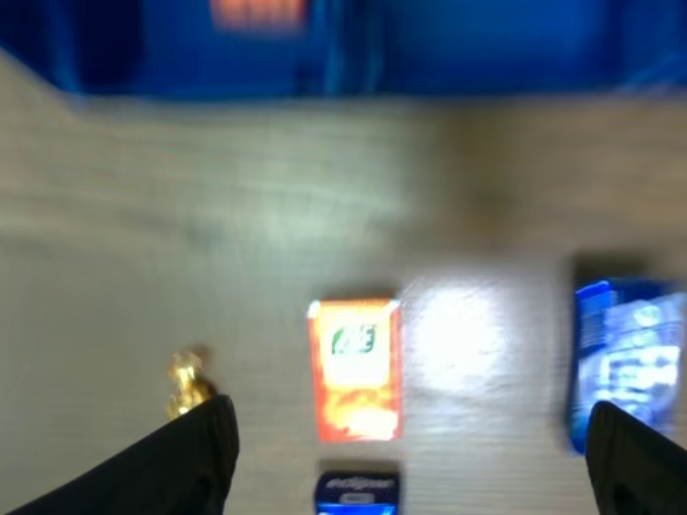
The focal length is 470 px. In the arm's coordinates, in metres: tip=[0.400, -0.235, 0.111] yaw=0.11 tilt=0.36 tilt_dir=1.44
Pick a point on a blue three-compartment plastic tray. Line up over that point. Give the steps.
Blue three-compartment plastic tray: pixel (118, 47)
Spot straight below the gripper: (397, 308)
Offset right in the picture: about -0.111 m
Offset up in the picture: about 0.107 m
Picture right, in the arm's axes = (cos(yaw), sin(yaw)) = (cos(0.11), sin(0.11)) = (0.994, 0.110)
Picture up, in the arm's axes = (-sin(yaw), cos(yaw)) = (-0.110, 0.994)
Move = offset right * picture right + offset up * picture up = -0.111 * (0.994, 0.110) + 0.107 * (-0.110, 0.994) = (-0.122, 0.094) m
Goal = tip + move = (0.400, -0.235) + (-0.122, 0.094) = (0.278, -0.141) m
Distance to move = sqrt((-0.122)^2 + 0.094^2) = 0.154 m
Lined up before moving (within 0.02 m)? 0.154 >= 0.02, so no
